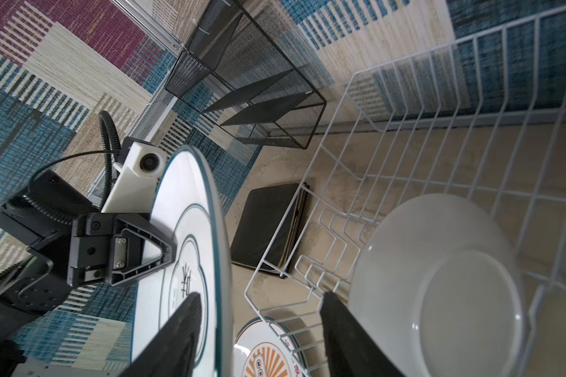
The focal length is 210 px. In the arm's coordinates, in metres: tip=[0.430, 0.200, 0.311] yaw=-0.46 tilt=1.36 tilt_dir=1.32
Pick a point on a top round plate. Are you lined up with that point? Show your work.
Top round plate: at (186, 213)
Spot straight below the gripper: (259, 307)
Offset right in the picture ≈ -0.065 m
Offset up in the picture ≈ 0.077 m
Picture right, in the arm's axes = (cos(yaw), sin(yaw)) = (cos(-0.46), sin(-0.46)) = (0.896, -0.444)
Picture up, in the arm's axes = (-sin(yaw), cos(yaw)) = (0.444, 0.896)
Move = offset right × picture right + offset up × picture up = -0.065 × (0.896, -0.444) + 0.077 × (0.444, 0.896) = (-0.024, 0.098) m
New position = tip + move = (0.430, 0.200) + (-0.024, 0.098) = (0.406, 0.298) m
Length of the move = √((-0.024)² + 0.098²) = 0.101 m
Lined up (within 0.02 m)? 0.101 ≥ 0.02, so no
